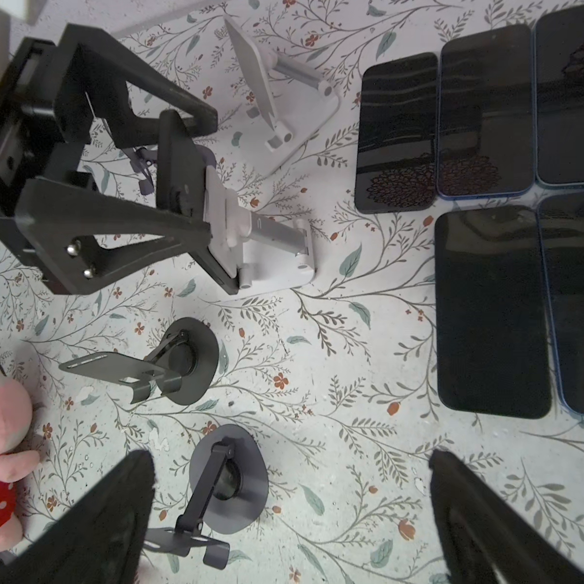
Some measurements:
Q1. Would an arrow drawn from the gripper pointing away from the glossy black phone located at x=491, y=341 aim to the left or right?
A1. left

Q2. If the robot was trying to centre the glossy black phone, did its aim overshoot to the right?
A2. no

